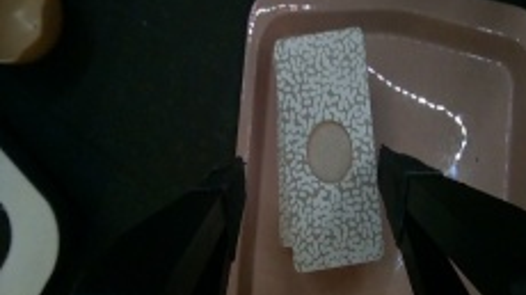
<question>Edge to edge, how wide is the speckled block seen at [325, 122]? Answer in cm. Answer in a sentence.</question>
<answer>The width of the speckled block seen at [325, 122] is 4.1 centimetres.</answer>
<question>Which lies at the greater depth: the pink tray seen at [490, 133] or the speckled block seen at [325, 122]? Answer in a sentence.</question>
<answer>Out of the pink tray seen at [490, 133] and the speckled block seen at [325, 122], the one further from the camera is the pink tray.</answer>
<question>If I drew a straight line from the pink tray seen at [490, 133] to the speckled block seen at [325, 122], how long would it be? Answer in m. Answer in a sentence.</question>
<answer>distance from the pink tray seen at [490, 133] to the speckled block seen at [325, 122] is roughly 0.098 metres</answer>
